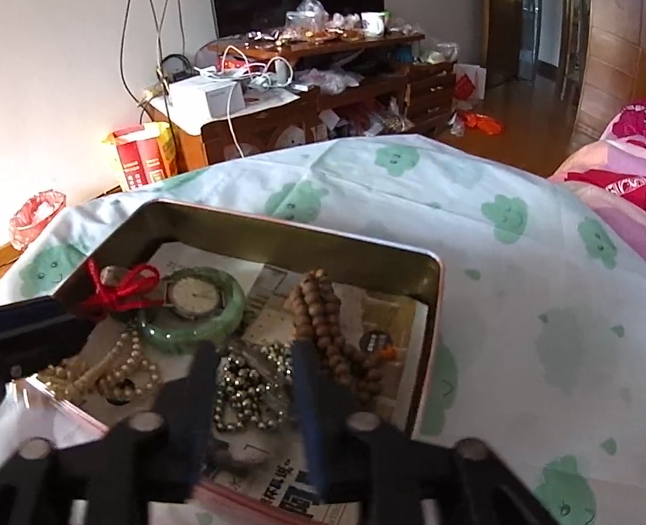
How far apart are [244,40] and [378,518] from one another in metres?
1.43

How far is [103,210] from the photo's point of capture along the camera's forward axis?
29.6cm

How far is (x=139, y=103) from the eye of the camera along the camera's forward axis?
119.6cm

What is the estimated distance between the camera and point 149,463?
64mm

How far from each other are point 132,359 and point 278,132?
43.34 inches

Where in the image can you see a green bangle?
(193, 330)

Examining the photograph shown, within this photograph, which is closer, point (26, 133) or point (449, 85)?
point (26, 133)

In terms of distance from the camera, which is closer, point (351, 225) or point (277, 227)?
point (277, 227)

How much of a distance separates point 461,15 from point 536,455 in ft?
9.23

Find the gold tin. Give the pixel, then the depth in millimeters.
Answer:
[433, 324], 172 millimeters

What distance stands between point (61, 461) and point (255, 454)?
11.3 centimetres

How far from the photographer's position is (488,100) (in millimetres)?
2461

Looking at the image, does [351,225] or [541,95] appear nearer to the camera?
[351,225]

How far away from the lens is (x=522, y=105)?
251.6cm

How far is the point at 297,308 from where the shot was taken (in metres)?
0.20

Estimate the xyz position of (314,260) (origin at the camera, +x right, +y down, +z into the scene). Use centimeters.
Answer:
(-0.5, -0.1, 23.4)

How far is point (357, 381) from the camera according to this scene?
0.17 m

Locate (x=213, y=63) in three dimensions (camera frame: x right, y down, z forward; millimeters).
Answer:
(-395, -780, 1252)

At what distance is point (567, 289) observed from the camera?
0.24 metres
